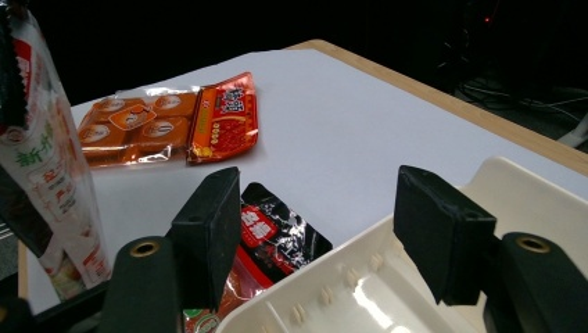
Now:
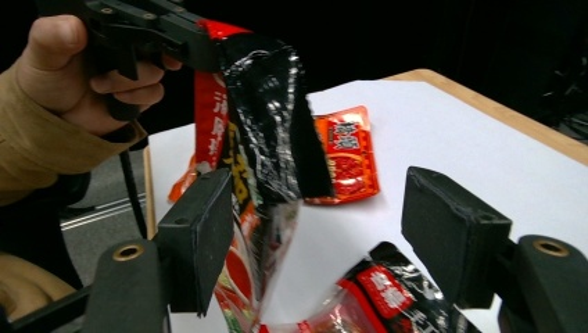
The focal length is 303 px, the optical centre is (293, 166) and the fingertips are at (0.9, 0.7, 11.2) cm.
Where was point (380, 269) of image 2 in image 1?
[251, 209]
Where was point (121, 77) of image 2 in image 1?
out of view
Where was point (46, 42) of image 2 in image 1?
out of view
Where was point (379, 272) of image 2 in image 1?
[249, 211]
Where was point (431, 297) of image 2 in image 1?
[295, 225]
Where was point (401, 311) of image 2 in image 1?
[266, 240]
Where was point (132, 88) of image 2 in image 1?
out of view
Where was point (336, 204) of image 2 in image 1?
[217, 161]
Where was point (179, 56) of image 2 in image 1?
out of view
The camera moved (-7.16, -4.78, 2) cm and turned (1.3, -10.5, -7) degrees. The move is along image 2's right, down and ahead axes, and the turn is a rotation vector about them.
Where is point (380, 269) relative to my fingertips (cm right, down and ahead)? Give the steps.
In image 1: (251, 209)
Lens distortion: small
Without the rotation = (251, 209) rotated by (-1.3, 10.5, 7) degrees = (301, 214)
Disparity in x = 301 - 380 = -79 px
Pixels from centre = 301 - 293 = 8 px
Depth = (focal length * move right - pixels from centre * move ahead) / disparity = (303 * (-7.16) - 8 * 2) / (-79) = (-2169.48 - 16) / (-79) = -2185.48 / (-79) = 27.7 cm
Right of the camera = (x - centre x) * depth / focal length = (380 - 293) * 27.7 / 303 = 8.0 cm
Down from the camera = (y - centre y) * depth / focal length = (269 - 166) * 27.7 / 303 = 9.4 cm
Offset = (right, down, depth) - fingertips = (8.0, 9.4, 27.7) - (0.9, 0.7, 11.2) = (7.1, 8.7, 16.5) cm
Is that point where the fingertips would close? no
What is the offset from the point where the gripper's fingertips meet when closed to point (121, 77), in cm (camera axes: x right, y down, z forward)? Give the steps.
In image 1: out of view, so can't triangulate
Estimated depth ~ 23.8 cm
Right of the camera ~ -13.7 cm
Down from the camera ~ -7.1 cm
Offset = (right, down, depth) - fingertips = (-13.7, -7.1, 23.8) - (0.9, 0.7, 11.2) = (-14.6, -7.8, 12.6) cm
Is that point where the fingertips would close? no
